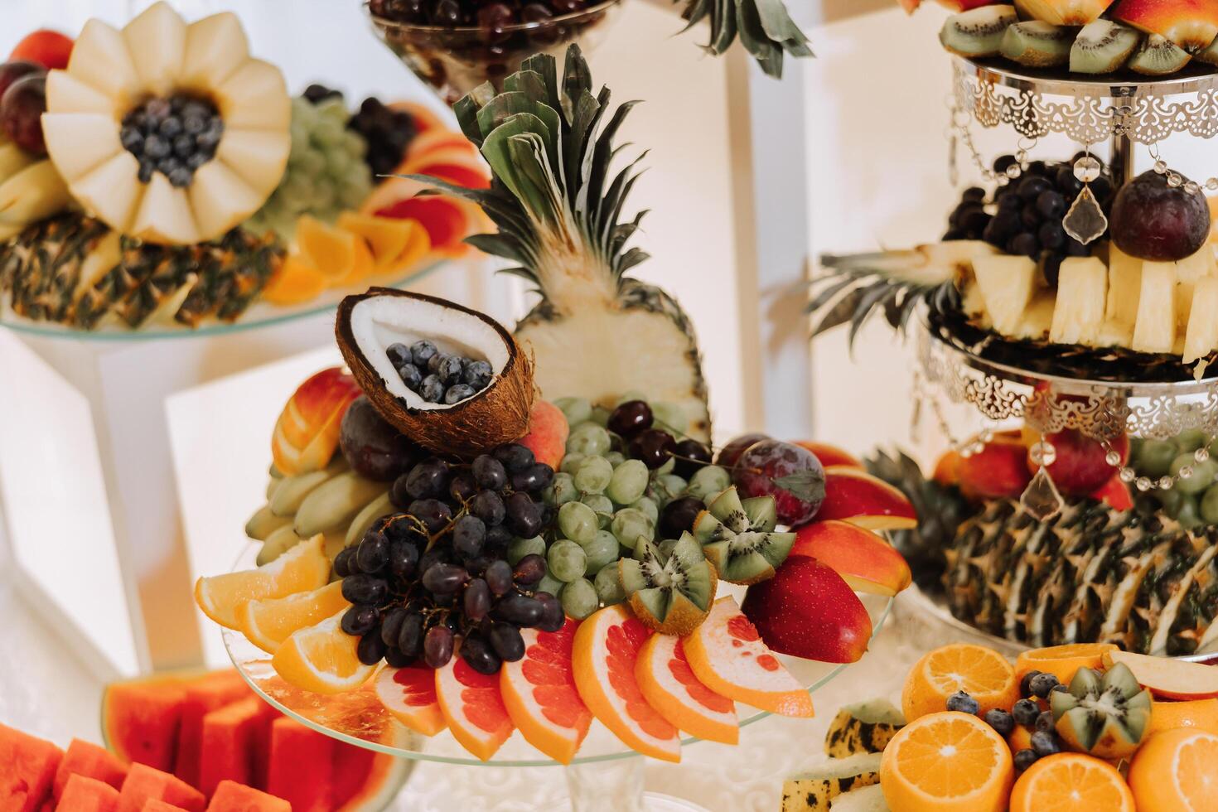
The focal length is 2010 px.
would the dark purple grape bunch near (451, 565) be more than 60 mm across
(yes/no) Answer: Yes
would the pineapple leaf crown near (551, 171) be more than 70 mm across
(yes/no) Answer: Yes
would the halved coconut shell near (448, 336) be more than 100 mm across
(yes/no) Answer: No
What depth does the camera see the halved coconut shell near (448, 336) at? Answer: 113.5 cm
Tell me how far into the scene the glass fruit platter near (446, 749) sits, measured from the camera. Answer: 105.2 cm
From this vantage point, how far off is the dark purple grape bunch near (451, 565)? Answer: 106.6 cm
